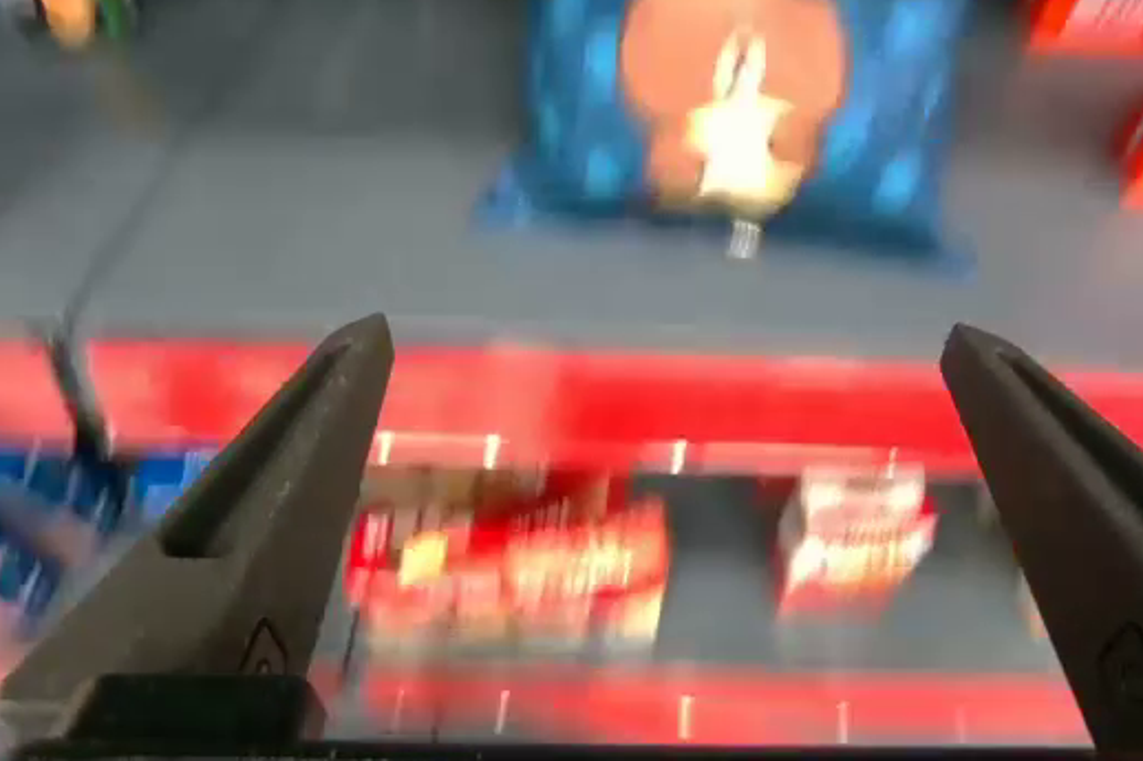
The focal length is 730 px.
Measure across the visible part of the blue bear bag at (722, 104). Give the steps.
Real size ≈ 15.6 cm
Edges: (529, 95), (948, 115)
Apparent size = √((948 − 529)² + (115 − 95)²) = 419 px
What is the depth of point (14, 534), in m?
0.563
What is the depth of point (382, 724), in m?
0.536
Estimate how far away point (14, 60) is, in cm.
37.3
